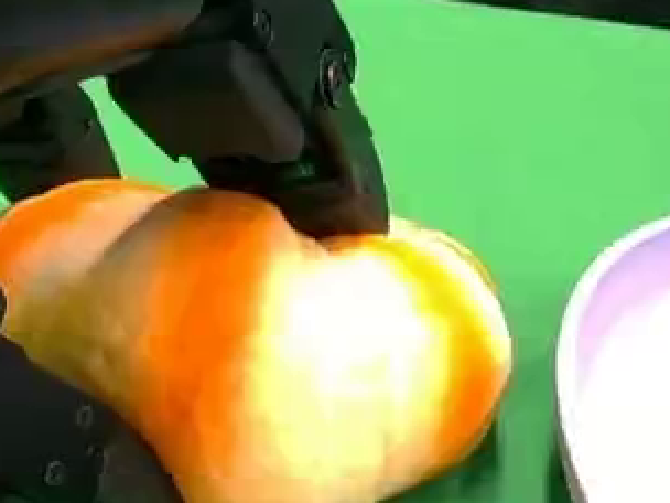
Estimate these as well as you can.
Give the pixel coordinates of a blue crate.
blue crate not found
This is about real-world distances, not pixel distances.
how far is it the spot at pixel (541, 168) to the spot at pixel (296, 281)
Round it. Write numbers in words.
nineteen centimetres
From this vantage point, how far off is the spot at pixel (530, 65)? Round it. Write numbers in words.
thirty-nine centimetres
